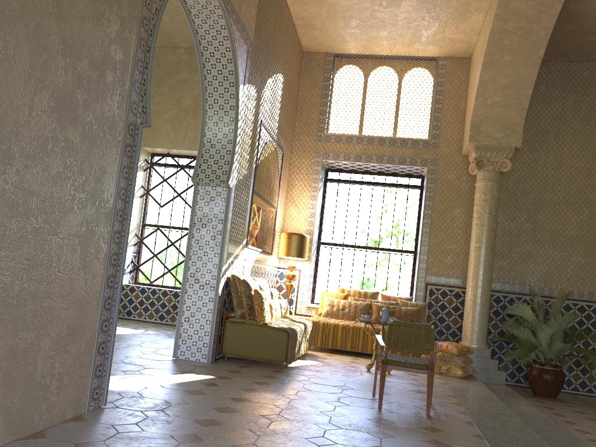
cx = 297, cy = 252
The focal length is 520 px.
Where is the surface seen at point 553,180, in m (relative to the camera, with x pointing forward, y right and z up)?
(13.01, 6.44, 1.81)

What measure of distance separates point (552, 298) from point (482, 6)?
23.2 ft

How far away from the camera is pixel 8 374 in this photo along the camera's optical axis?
162 inches

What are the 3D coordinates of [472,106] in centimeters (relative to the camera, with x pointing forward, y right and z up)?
(1231, 416, 349)

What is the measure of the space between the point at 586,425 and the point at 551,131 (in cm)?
742

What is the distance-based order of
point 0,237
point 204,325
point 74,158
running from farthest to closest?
point 204,325, point 74,158, point 0,237

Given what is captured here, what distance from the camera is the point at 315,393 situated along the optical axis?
296 inches

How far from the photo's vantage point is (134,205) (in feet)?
49.0

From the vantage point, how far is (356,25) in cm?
1259

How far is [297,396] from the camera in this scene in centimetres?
719

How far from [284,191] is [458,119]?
496cm

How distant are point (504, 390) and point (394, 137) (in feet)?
22.5

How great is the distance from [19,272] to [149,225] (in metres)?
11.5

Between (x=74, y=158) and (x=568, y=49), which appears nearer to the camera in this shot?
(x=74, y=158)

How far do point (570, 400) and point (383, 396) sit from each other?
625cm

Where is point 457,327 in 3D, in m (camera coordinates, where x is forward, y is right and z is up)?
(13.12, 4.05, -1.91)

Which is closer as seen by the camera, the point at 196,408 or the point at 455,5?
the point at 196,408

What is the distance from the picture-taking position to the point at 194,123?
580 inches

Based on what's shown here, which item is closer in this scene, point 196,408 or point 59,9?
point 59,9

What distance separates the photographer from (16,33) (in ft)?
12.5

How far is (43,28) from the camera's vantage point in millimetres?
4101

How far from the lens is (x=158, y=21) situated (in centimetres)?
588

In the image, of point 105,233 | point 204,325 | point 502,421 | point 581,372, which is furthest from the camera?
point 581,372
